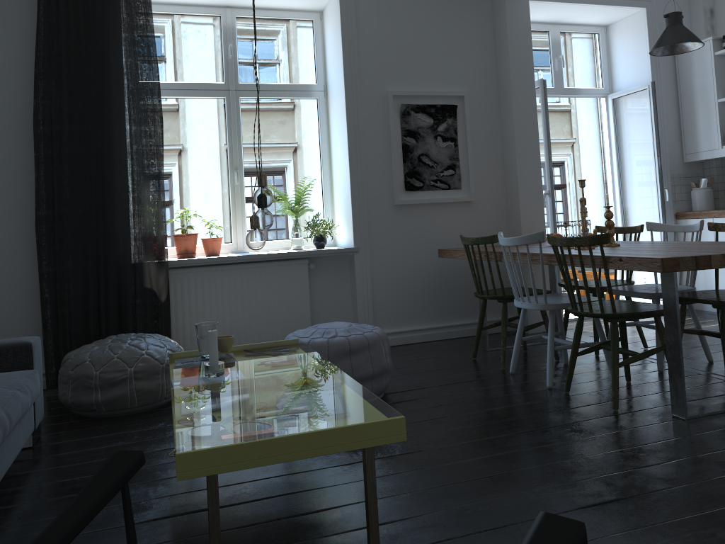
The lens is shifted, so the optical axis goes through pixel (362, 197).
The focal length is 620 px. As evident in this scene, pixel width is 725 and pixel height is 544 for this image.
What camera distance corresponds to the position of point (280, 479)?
233cm

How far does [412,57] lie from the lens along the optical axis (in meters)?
4.96

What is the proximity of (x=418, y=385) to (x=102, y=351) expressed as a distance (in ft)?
5.71

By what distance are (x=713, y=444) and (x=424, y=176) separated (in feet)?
9.48

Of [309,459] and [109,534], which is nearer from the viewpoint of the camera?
[109,534]

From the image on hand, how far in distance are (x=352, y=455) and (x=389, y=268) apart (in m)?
2.34

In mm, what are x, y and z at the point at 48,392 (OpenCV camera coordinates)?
(-1975, 1227, 3922)

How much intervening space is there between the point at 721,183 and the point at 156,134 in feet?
16.1

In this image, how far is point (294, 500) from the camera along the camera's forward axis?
7.02ft

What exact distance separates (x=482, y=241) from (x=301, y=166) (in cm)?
185

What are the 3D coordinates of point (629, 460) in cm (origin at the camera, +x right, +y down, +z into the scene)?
(99, 97, 231)

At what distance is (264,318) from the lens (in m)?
4.50

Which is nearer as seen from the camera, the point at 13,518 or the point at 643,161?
the point at 13,518

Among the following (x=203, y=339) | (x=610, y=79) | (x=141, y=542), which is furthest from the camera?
(x=610, y=79)

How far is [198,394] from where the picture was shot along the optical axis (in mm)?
8334

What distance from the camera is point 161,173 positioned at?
13.8ft

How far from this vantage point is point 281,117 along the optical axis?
5107mm

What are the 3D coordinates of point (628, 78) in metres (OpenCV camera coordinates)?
(2.53, -1.13, 5.92)

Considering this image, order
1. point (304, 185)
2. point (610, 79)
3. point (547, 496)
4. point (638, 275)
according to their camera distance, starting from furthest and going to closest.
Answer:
point (638, 275), point (610, 79), point (304, 185), point (547, 496)

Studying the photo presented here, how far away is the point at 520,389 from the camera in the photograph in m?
3.34

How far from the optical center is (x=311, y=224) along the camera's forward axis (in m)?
4.79

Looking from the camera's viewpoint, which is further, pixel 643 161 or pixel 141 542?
pixel 643 161

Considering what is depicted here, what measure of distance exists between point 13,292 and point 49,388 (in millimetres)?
657
